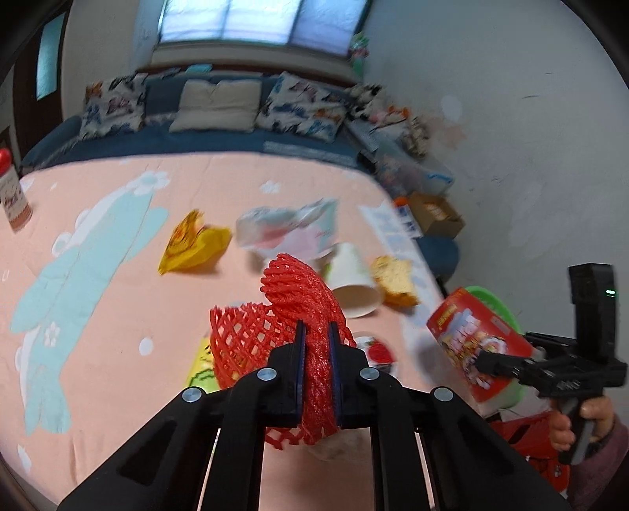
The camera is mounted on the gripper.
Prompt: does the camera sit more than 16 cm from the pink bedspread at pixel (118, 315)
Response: Yes

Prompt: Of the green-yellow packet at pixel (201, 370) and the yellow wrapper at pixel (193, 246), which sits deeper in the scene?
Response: That would be the yellow wrapper.

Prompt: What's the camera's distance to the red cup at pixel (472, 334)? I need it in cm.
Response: About 17.5 cm.

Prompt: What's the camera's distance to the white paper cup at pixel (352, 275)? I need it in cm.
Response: Roughly 27.8 cm.

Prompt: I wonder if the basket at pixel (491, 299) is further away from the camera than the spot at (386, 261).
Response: Yes

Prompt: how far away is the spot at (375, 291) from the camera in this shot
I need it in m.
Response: 0.281 m from the camera.

